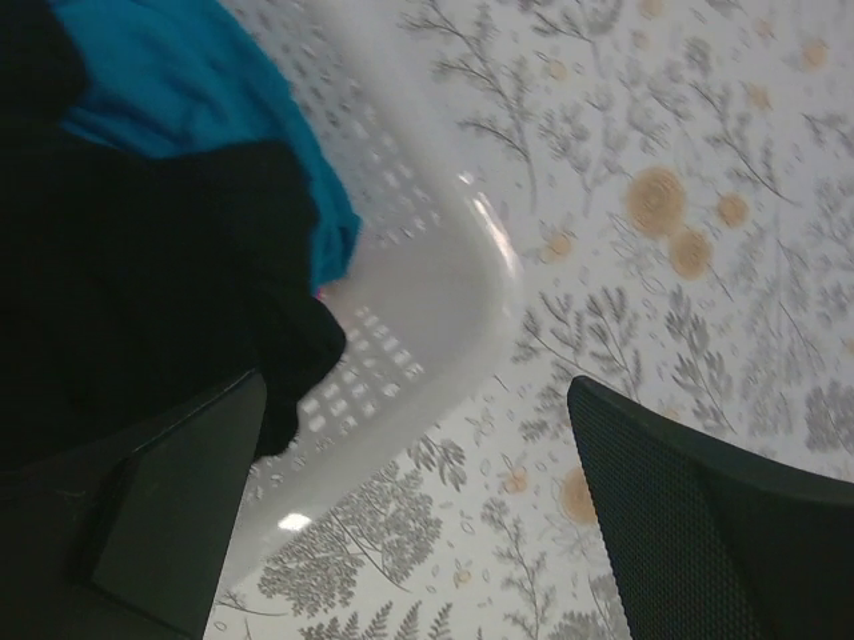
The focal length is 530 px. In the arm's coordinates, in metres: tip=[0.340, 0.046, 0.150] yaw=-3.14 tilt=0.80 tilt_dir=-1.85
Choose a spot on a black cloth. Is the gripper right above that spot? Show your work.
Black cloth: pixel (155, 276)
Going straight down, the gripper lands at: (367, 349)
Offset right in the picture: about -0.075 m
Offset up in the picture: about 0.031 m
Picture right, in the arm's axes = (cos(yaw), sin(yaw)) = (cos(-3.14), sin(-3.14)) = (-1.000, -0.002)
Picture up, in the arm's axes = (-sin(yaw), cos(yaw)) = (0.002, -1.000)
Move = offset right * picture right + offset up * picture up = -0.075 * (-1.000, -0.002) + 0.031 * (0.002, -1.000) = (0.075, -0.031) m
Target = tip + move = (0.340, 0.046) + (0.075, -0.031) = (0.415, 0.015) m
Length of the move = sqrt(0.075^2 + (-0.031)^2) = 0.081 m
Lined up (within 0.02 m)? 0.081 >= 0.02, so no
